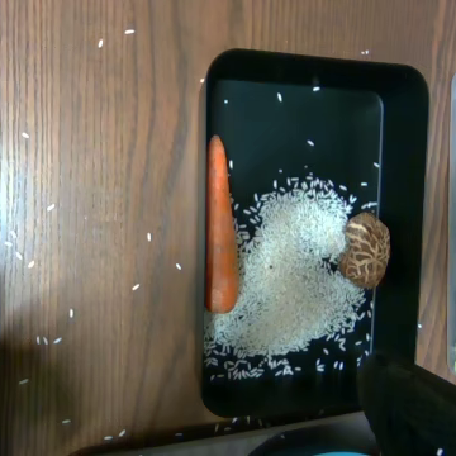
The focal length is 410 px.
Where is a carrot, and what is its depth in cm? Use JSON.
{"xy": [221, 236], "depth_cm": 31.1}
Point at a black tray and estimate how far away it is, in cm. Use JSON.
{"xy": [361, 115], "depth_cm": 35.4}
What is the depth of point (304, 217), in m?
0.347
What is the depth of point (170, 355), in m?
0.336
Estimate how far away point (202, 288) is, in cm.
33.7
